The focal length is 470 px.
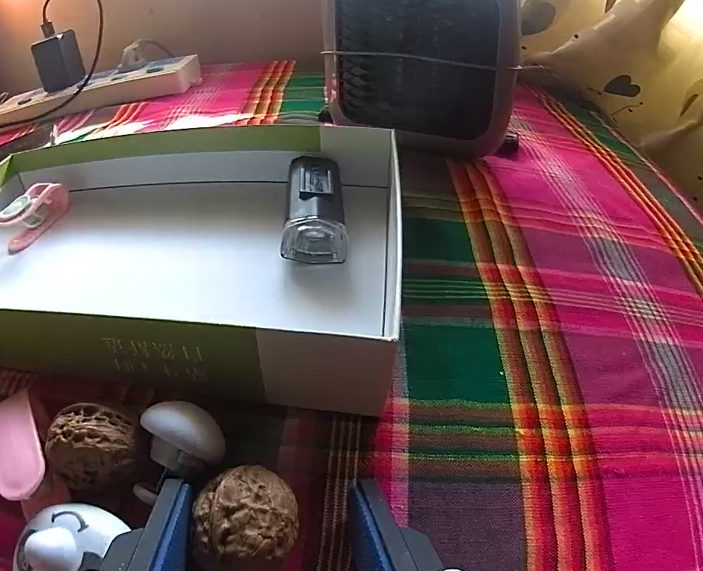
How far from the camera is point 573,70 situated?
0.440m

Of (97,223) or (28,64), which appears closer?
(97,223)

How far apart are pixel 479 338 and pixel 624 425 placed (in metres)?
0.066

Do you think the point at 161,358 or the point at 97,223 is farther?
the point at 97,223

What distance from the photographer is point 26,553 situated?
7.8 centimetres

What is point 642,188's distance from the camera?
0.998ft

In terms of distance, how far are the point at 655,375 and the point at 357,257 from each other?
0.457 feet

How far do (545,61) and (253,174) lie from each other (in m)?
0.385

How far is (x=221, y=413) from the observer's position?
142 millimetres

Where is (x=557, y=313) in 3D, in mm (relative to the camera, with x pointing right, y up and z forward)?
(88, -8, 186)

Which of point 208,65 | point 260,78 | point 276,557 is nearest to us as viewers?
point 276,557

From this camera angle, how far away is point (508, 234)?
228 millimetres

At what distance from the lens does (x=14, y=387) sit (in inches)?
5.64

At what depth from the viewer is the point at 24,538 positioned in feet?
0.276

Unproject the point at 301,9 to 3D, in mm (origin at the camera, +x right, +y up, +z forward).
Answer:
(-42, 337, 492)

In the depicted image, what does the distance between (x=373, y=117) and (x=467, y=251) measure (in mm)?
114

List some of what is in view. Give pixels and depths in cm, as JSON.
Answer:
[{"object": "shallow green-and-white box", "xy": [323, 364], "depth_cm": 12.8}, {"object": "pink clip", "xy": [33, 213], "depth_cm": 21.1}, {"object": "walnut", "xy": [245, 531], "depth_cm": 9.3}, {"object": "small heater", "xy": [422, 42], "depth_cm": 24.4}, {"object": "black flashlight", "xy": [316, 213], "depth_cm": 19.1}, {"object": "white mushroom", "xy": [185, 436], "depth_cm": 11.1}]

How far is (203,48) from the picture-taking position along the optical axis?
0.522 meters
